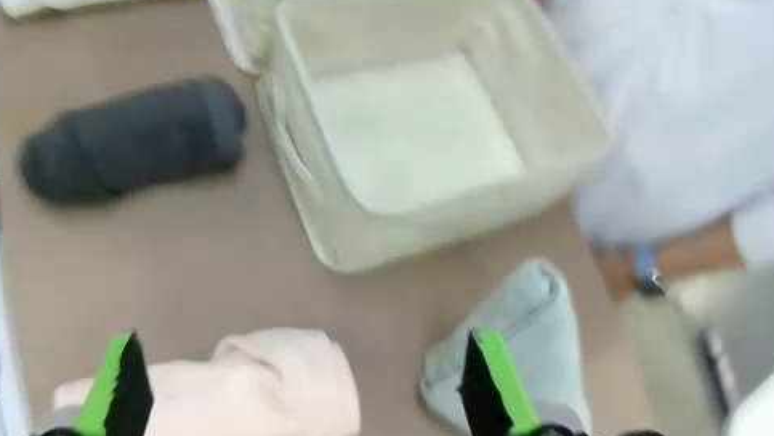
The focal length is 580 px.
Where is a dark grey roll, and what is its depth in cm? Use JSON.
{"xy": [177, 132], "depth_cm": 50.3}
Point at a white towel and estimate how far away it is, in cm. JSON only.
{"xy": [273, 399], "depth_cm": 41.2}
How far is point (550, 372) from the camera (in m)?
0.390
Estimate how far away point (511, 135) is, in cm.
64.5
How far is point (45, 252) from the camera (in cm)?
49.3
